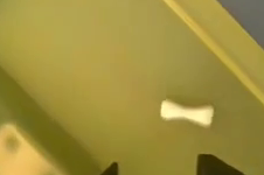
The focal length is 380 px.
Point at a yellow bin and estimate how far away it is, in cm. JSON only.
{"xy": [29, 48], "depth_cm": 20.0}
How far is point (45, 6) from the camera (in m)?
0.19
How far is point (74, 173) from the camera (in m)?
0.20
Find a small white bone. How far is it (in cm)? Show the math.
Location: (186, 113)
Edges: (160, 109), (213, 116)
Span in pixels = √((213 − 160)² + (116 − 109)²) = 53 px
Actual span ≈ 2.5 cm
Distance from the camera = focal length × actual span / span in pixels = 380 × 2.5 / 53 = 17.9 cm
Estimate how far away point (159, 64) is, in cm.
17.6
